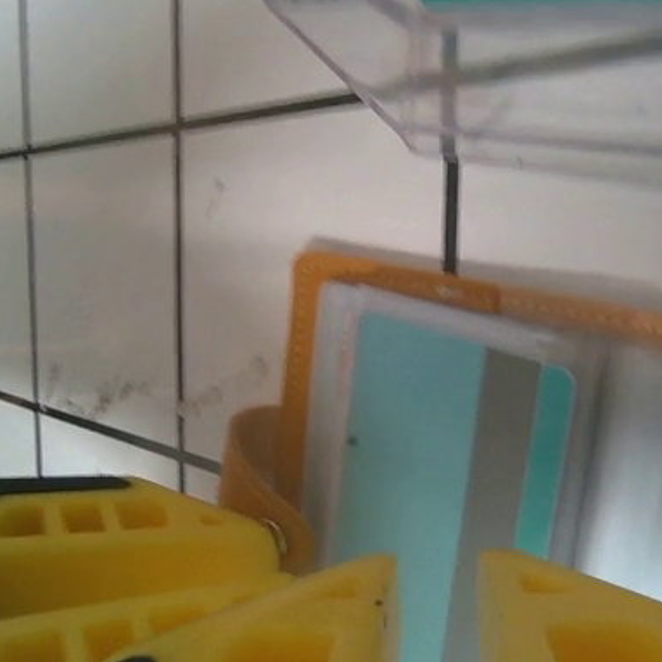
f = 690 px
> Along the gripper's forward direction, how far do the fingertips have left to the teal credit card near x=457, y=434?
1.7 inches
